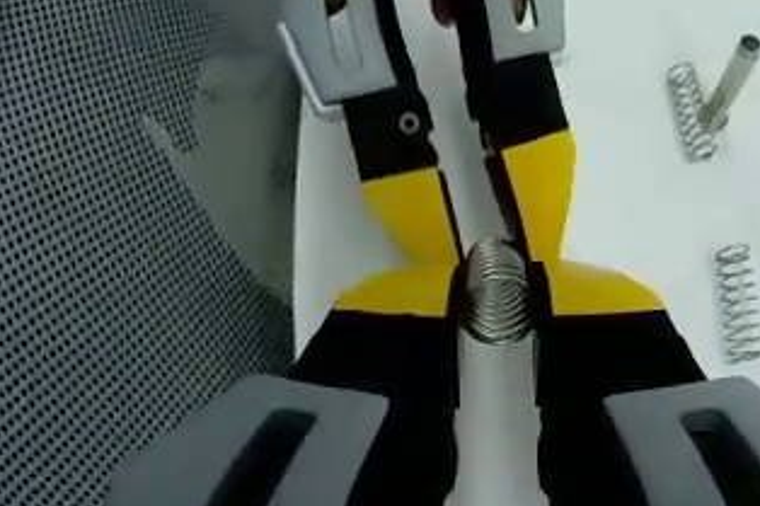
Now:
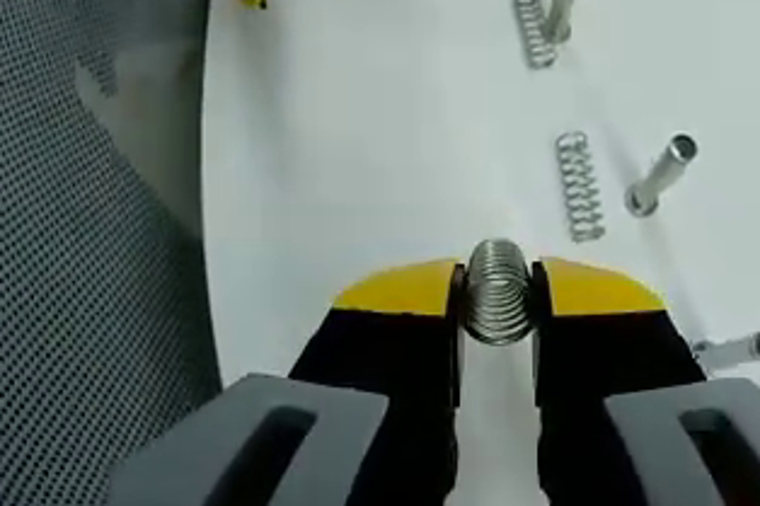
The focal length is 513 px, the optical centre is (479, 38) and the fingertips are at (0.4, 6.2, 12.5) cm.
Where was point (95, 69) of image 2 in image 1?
[164, 100]
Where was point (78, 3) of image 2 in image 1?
[144, 31]
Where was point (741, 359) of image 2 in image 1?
out of view
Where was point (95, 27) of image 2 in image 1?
[164, 57]
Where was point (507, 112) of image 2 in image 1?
[659, 209]
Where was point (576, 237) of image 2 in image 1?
[729, 354]
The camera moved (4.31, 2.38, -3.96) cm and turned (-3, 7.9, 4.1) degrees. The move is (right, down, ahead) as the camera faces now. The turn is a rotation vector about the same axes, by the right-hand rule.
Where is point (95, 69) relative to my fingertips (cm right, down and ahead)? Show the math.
Same point in image 1: (164, 100)
Lens distortion: too large to triangulate
Estimated depth ≈ 21.8 cm
Right of the camera ≈ -20.6 cm
Down from the camera ≈ 1.6 cm
Offset = (right, down, depth) - fingertips = (-20.6, 1.6, 21.8) - (0.4, 6.2, 12.5) = (-21.0, -4.6, 9.3) cm
Between the fingers? no
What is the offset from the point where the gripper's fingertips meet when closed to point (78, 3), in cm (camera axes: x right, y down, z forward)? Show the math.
Same point in image 1: (144, 31)
Lens distortion: too large to triangulate
Estimated depth ≈ 21.6 cm
Right of the camera ≈ -21.9 cm
Down from the camera ≈ -1.9 cm
Offset = (right, down, depth) - fingertips = (-21.9, -1.9, 21.6) - (0.4, 6.2, 12.5) = (-22.3, -8.1, 9.1) cm
Between the fingers? no
